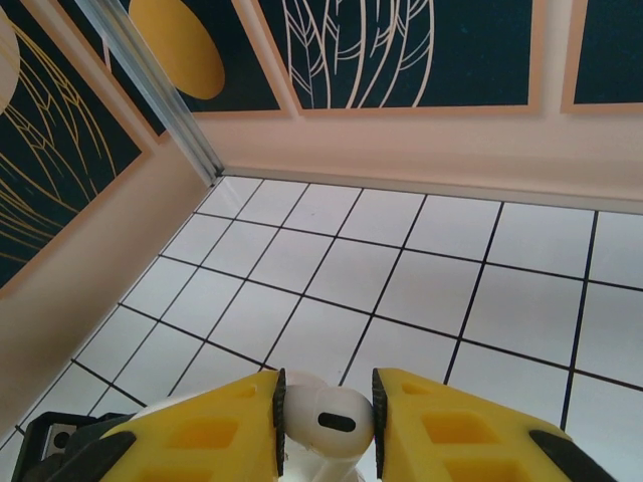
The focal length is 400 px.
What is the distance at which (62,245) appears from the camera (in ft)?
2.028

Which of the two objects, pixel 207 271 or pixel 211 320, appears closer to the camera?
pixel 211 320

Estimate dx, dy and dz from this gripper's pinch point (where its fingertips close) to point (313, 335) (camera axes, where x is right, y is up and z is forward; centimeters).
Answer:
(-1.1, -7.2, 37.5)

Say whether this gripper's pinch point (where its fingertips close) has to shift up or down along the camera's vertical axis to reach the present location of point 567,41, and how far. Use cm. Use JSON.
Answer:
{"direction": "up", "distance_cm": 22.6}

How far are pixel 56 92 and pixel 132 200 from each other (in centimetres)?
19.8

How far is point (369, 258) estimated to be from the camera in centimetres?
51.5

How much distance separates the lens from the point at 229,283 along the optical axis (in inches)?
22.46

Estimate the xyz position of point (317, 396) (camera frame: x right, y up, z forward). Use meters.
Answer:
(-0.001, -0.038, 0.098)

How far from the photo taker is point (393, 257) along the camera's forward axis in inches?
19.81

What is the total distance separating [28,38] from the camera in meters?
0.542

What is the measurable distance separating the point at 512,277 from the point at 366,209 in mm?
222

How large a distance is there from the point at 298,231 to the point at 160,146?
1.119 ft

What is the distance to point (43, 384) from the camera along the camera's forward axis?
1.867 feet

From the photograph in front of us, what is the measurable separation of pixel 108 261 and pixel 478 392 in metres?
0.610

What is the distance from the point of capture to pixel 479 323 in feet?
1.344

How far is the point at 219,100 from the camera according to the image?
2.205 ft

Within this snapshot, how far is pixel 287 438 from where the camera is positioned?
0.101m

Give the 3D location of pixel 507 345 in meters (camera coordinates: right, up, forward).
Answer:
(0.183, -0.099, 0.386)

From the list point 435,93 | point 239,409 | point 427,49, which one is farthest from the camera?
point 435,93

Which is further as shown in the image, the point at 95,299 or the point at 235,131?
the point at 235,131

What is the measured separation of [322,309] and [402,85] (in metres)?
0.294

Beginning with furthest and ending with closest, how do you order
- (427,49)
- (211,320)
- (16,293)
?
1. (16,293)
2. (211,320)
3. (427,49)

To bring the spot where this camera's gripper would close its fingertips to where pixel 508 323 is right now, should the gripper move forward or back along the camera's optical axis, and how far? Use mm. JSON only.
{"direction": "forward", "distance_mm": 307}

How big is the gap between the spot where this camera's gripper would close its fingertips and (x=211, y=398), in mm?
30

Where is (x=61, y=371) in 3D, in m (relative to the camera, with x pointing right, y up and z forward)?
(-0.378, -0.183, 0.572)

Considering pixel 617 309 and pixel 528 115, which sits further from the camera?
pixel 528 115

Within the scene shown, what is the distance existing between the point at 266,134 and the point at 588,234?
0.494 m
